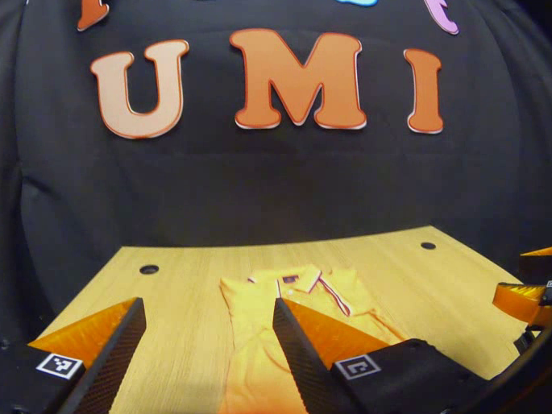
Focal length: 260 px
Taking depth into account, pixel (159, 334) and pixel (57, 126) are 742 mm apart.
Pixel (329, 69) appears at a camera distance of 631 mm.
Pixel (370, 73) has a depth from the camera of 650 mm.
